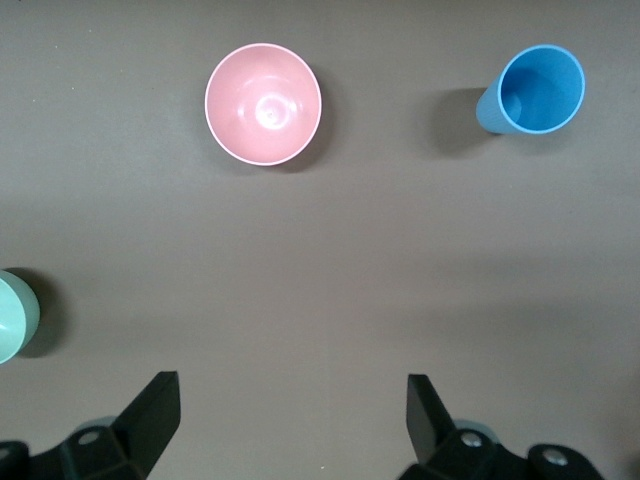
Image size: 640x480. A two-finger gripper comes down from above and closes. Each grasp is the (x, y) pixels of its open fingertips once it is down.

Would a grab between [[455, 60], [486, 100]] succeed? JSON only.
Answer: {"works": false, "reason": "finger_hits_object"}

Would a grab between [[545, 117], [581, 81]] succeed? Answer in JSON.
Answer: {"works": false, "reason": "slips"}

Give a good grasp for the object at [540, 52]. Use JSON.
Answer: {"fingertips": [[497, 61], [524, 144]]}

